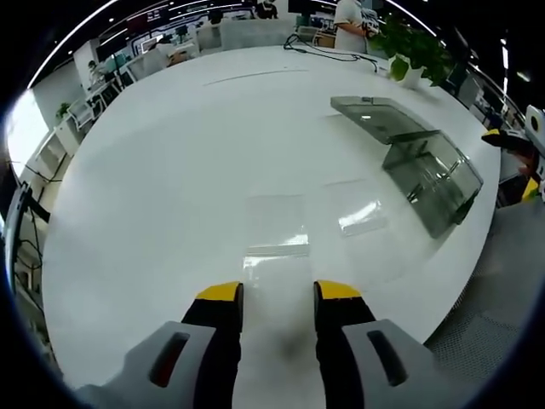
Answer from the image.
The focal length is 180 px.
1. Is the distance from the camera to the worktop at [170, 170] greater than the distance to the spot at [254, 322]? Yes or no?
Yes
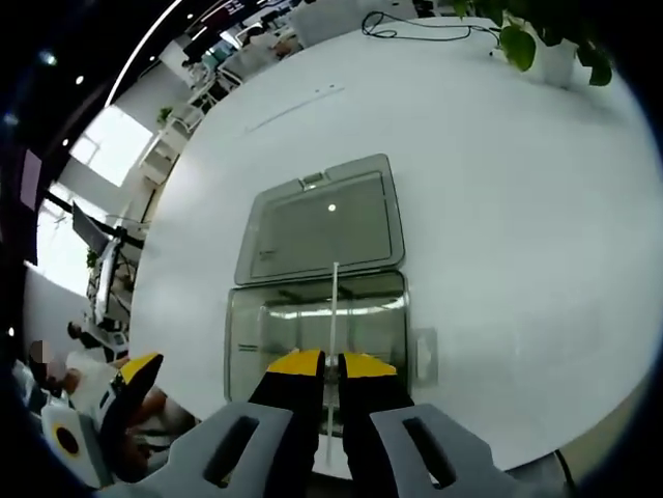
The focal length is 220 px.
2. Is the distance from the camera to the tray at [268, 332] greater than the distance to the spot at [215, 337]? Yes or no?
No
